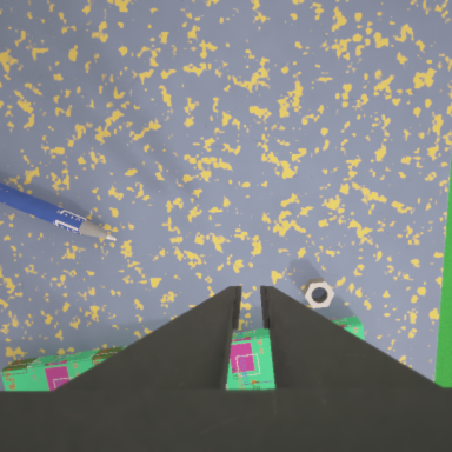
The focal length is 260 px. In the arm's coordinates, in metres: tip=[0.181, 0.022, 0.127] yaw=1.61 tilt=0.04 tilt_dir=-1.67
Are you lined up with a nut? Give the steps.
Nut: pixel (323, 298)
Where the gripper would land: (252, 271)
Gap right in the picture ≈ 0.044 m
Gap up in the picture ≈ -0.016 m
Picture right, in the arm's axes = (cos(yaw), sin(yaw)) = (cos(1.61), sin(1.61)) = (-0.039, 0.999)
Picture up, in the arm's axes = (-sin(yaw), cos(yaw)) = (-0.999, -0.039)
Move = gap right · picture right + gap up · picture up = 0.044 · (-0.039, 0.999) + (-0.016) · (-0.999, -0.039) = (0.014, 0.045) m
Target = tip + move = (0.181, 0.022) + (0.014, 0.045) = (0.195, 0.067) m
Distance to move = √(0.014² + 0.045²) = 0.047 m
Lined up (within 0.02 m)? 0.047 ≥ 0.02, so no
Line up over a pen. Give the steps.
Pen: pixel (35, 207)
Where the gripper would land: (252, 271)
Gap right in the picture ≈ -0.129 m
Gap up in the picture ≈ 0.041 m
Picture right, in the arm's axes = (cos(yaw), sin(yaw)) = (cos(1.61), sin(1.61)) = (-0.039, 0.999)
Picture up, in the arm's axes = (-sin(yaw), cos(yaw)) = (-0.999, -0.039)
Move = gap right · picture right + gap up · picture up = -0.129 · (-0.039, 0.999) + 0.041 · (-0.999, -0.039) = (-0.036, -0.130) m
Target = tip + move = (0.181, 0.022) + (-0.036, -0.130) = (0.145, -0.108) m
Distance to move = √((-0.036)² + (-0.130)²) = 0.135 m
Lined up before the move (within 0.02 m)? 0.135 ≥ 0.02, so no
